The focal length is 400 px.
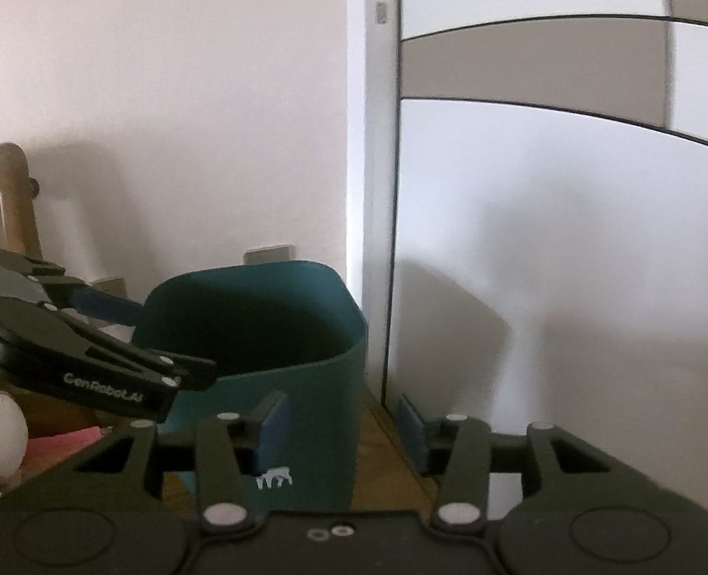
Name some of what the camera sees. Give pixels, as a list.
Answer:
- white wall (167,106)

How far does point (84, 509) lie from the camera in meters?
0.048

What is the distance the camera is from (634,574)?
0.033 meters

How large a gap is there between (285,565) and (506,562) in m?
0.031

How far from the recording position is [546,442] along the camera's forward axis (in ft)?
0.256

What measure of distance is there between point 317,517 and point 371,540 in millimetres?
10

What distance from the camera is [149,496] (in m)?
0.056

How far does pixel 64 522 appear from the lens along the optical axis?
0.043 metres

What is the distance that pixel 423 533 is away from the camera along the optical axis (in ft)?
0.168

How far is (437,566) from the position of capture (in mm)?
43

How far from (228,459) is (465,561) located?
0.163 feet

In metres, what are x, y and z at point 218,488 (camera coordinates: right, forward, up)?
(-0.025, 0.061, -0.036)

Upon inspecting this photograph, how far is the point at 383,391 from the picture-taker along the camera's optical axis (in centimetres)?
80.3

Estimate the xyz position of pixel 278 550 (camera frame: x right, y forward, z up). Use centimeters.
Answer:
(-1.1, 4.7, -3.7)
